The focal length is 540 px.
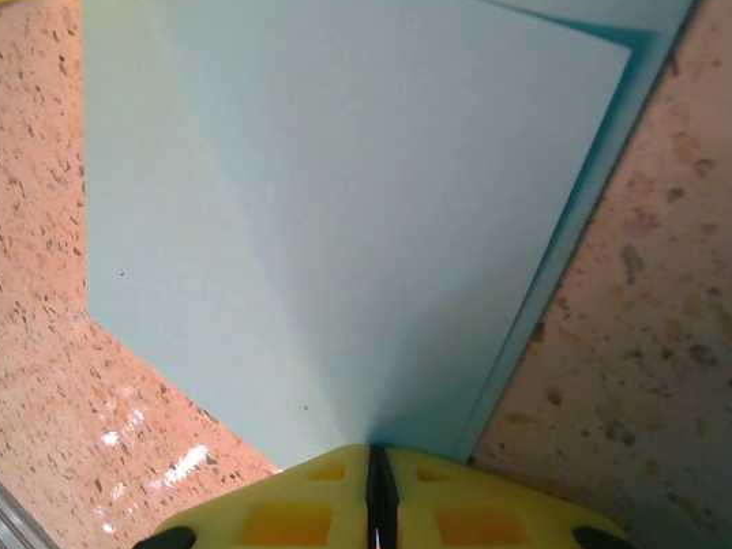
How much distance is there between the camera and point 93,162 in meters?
0.112

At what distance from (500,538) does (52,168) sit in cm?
11.9

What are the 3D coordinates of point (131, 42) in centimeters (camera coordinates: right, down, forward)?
(-4.1, -4.1, 9.4)

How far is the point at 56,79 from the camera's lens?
0.109 metres

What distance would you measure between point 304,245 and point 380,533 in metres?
0.047

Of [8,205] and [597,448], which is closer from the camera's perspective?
[597,448]

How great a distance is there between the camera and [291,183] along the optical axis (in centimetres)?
8.4

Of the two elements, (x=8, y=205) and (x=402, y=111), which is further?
(x=8, y=205)

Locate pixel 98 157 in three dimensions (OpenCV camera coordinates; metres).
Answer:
(-0.055, -0.024, 0.110)

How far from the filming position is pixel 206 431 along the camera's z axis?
121mm

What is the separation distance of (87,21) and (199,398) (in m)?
0.078

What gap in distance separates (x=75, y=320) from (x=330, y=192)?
95mm

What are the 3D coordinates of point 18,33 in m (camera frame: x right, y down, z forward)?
(-0.073, -0.050, 0.112)

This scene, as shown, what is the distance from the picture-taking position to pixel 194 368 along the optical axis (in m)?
0.115

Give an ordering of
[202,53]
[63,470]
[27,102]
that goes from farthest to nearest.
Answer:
[63,470]
[27,102]
[202,53]

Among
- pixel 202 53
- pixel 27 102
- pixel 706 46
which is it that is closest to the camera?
pixel 706 46

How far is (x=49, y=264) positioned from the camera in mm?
137

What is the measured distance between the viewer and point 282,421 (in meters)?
0.104

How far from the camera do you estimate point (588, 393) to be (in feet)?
0.222

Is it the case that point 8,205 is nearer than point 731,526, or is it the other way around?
point 731,526

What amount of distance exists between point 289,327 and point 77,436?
109 mm

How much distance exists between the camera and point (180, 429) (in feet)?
0.416
